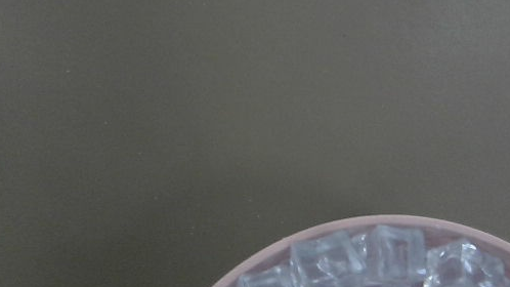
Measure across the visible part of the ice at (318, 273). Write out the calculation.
Physical size ≈ 2.7 cm
Edge pixels: (293, 281), (362, 262)
Apparent size = sqrt((362 - 293)^2 + (281 - 262)^2) = 72 px
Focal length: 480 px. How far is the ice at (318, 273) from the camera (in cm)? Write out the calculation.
Distance from the camera = focal length * physical size / apparent size = 480 * 2.7 / 72 = 18.0 cm
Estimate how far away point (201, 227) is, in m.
0.273
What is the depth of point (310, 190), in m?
0.283
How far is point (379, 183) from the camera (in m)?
0.287
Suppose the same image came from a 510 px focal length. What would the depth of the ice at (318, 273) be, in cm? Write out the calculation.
Distance from the camera = focal length * physical size / apparent size = 510 * 2.7 / 72 = 19.1 cm
